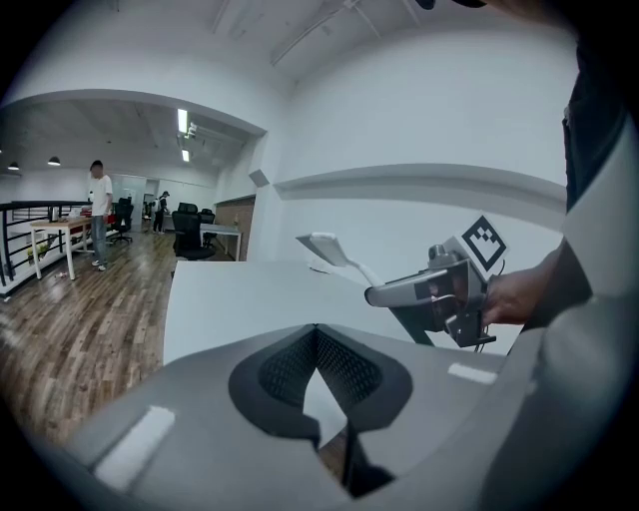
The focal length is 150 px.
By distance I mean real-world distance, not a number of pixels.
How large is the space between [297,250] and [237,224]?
7.400 feet

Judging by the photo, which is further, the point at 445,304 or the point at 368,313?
the point at 368,313

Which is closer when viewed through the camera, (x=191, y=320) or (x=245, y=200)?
(x=191, y=320)

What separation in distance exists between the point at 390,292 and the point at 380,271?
830mm

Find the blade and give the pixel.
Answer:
[323,245]

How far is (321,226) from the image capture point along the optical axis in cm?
129.6

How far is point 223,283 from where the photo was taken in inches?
24.30

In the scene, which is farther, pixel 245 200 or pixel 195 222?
pixel 245 200

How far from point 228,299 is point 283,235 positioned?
49.91 inches

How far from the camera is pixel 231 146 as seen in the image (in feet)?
11.463

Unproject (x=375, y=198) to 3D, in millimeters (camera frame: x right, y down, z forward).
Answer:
(408, -376, 955)

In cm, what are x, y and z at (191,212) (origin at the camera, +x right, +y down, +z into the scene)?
(-204.0, -67.3, 201.3)

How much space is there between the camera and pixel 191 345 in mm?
262

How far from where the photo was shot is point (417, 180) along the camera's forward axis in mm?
759

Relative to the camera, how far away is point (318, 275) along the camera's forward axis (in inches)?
40.45

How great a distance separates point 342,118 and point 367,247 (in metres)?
1.038

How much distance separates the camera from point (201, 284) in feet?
1.804

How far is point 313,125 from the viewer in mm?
1194
